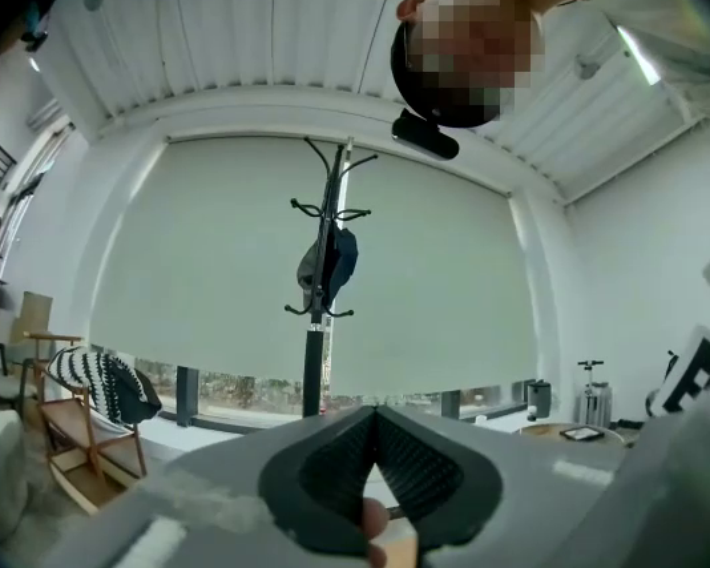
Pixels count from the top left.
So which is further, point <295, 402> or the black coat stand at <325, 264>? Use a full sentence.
In terms of distance to the camera, between point <295, 402> and the black coat stand at <325, 264> the larger belongs to point <295, 402>.

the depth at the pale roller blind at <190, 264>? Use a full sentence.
The pale roller blind at <190, 264> sits 1031 mm from the camera.

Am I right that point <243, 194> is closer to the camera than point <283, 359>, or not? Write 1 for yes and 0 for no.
0

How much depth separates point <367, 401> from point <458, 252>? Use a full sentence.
From the camera, point <458, 252> is more distant than point <367, 401> by 237 mm.

